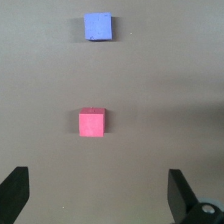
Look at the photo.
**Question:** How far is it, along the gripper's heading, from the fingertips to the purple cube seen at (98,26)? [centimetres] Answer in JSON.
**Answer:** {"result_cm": 39.7}

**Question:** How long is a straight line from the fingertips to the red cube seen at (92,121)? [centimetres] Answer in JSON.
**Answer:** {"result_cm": 42.3}

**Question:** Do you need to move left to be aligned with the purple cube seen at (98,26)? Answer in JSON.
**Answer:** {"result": true}

